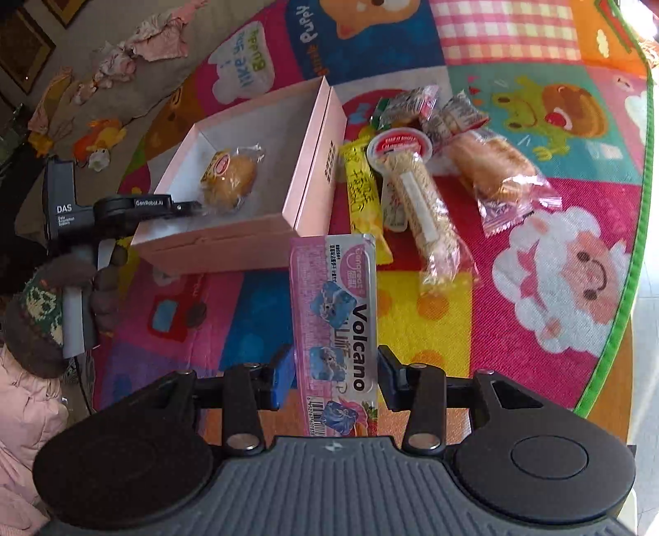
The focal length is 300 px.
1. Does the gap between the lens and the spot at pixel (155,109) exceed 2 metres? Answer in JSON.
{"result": false}
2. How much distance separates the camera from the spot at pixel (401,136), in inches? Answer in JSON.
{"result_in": 10.6}
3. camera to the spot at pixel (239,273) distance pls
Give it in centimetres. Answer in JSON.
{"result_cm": 28.6}
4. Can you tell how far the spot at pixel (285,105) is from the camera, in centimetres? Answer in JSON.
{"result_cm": 31.5}
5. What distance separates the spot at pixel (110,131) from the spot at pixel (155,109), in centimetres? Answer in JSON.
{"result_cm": 27.1}
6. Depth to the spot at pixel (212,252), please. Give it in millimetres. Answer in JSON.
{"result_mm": 258}
